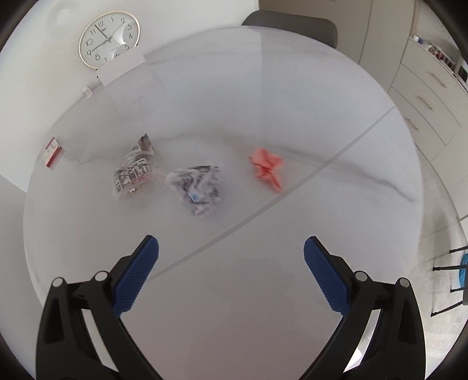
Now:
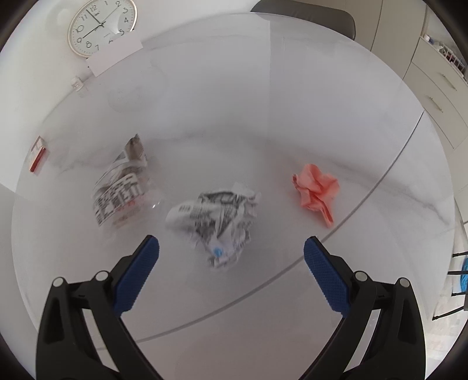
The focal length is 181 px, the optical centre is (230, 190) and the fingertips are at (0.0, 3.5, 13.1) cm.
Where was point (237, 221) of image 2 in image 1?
[206, 180]
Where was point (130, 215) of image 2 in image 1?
[141, 187]
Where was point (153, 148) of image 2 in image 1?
[157, 144]
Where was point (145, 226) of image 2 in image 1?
[151, 195]
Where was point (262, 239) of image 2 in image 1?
[229, 199]
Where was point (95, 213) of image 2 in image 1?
[116, 185]
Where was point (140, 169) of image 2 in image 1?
[148, 157]
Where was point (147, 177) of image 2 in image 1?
[153, 163]
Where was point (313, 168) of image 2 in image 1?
[264, 151]
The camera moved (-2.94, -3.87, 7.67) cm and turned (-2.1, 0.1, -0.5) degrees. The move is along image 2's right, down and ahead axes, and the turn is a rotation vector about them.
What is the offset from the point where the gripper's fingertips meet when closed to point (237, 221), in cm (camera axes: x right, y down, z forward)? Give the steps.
Same point in image 1: (206, 180)
Lens distortion: small
With the camera's turn undone = (206, 180) rotated by (2.1, -0.1, 0.5) degrees = (206, 173)
Disparity in y = 173 - 221 = -48 px
Pixels from centre = 173 - 190 = -17 px
Depth = (focal length × move down - pixels from centre × move ahead) / disparity = (181 × (-3.87) - (-17) × 7.67) / (-48) = (-700.47 - (-130.39)) / (-48) = -570.08 / (-48) = 11.9 cm
Right of the camera = (x - centre x) × depth / focal length = (237 - 230) × 11.9 / 181 = 0.5 cm
Down from the camera = (y - centre y) × depth / focal length = (221 - 190) × 11.9 / 181 = 2.0 cm
From the fingertips = (right, down, depth) - fingertips = (0.5, 2.0, 11.9) - (0.0, 3.5, 13.1) = (0.5, -1.5, -1.2) cm
Would the fingertips close on that exact spot? maybe
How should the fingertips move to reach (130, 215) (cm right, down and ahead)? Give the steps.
Same point in image 1: (141, 187)
Lens distortion: too large to triangulate
Estimated depth ≈ 15.8 cm
Right of the camera ≈ -9.9 cm
Down from the camera ≈ 2.4 cm
From the fingertips = (right, down, depth) - fingertips = (-9.9, 2.4, 15.8) - (0.0, 3.5, 13.1) = (-9.9, -1.1, 2.7) cm
Would the fingertips close on that exact spot? no
